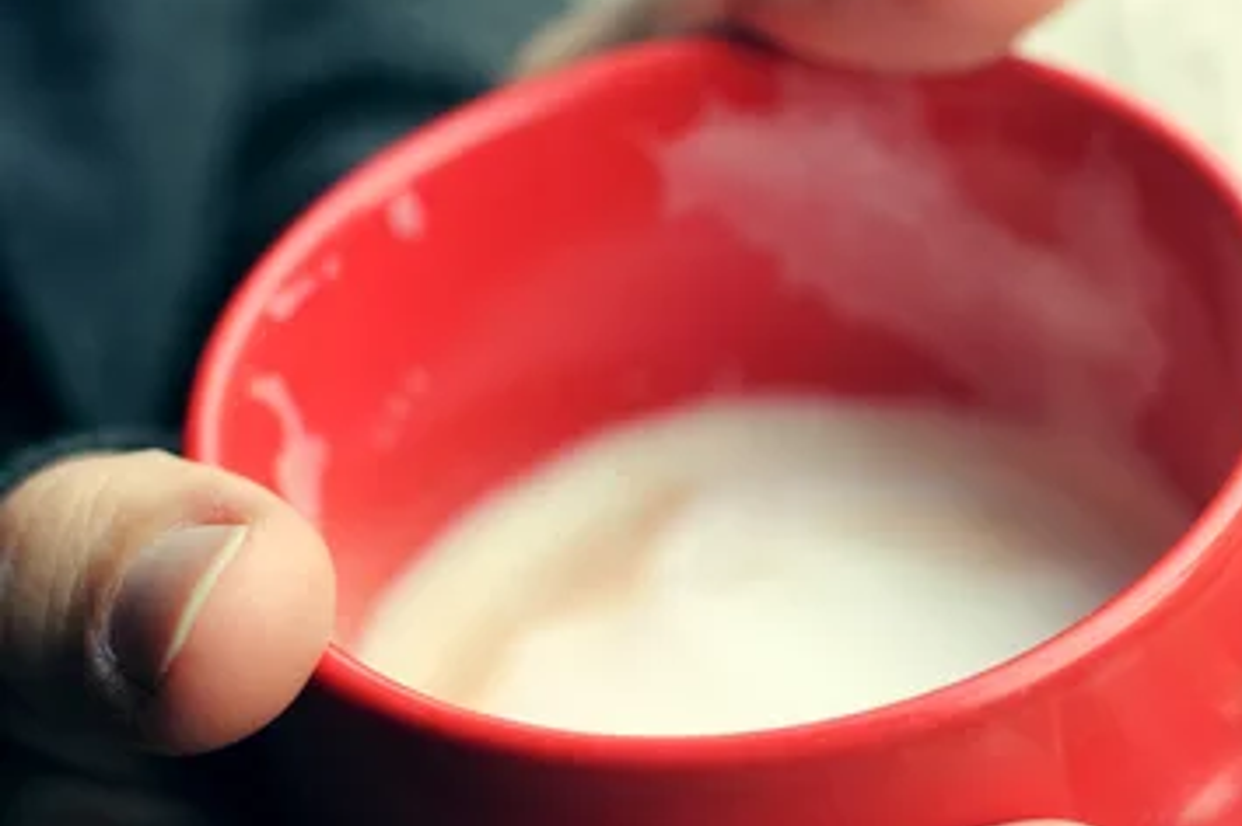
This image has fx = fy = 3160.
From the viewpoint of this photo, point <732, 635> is 295 mm away.
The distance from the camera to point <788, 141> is 309 mm.
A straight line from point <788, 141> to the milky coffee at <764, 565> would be 41 mm long.
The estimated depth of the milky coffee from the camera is 308 mm.
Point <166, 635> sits 249 mm from the camera.
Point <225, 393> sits 277 mm from the camera.
